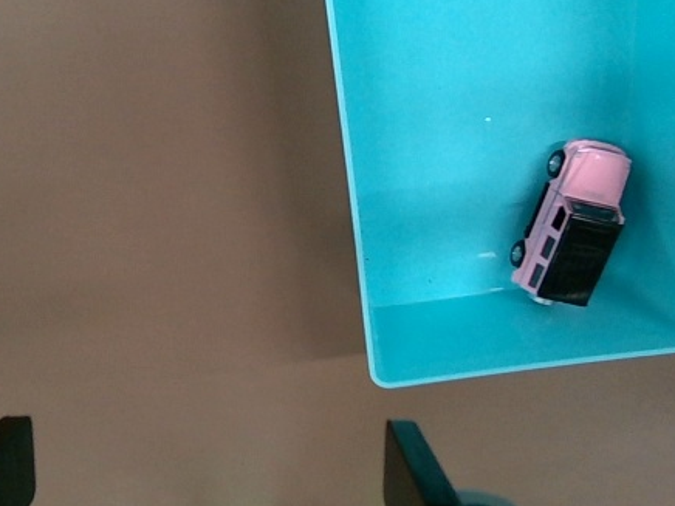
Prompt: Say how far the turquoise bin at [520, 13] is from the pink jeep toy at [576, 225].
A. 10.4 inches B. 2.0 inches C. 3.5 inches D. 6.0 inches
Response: D

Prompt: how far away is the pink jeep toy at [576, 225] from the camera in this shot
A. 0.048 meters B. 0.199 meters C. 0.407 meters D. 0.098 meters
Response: C

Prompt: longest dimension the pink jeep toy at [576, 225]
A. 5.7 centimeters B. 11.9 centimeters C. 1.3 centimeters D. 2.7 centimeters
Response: B

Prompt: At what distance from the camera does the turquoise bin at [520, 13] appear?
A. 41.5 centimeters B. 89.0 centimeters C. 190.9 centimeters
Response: A

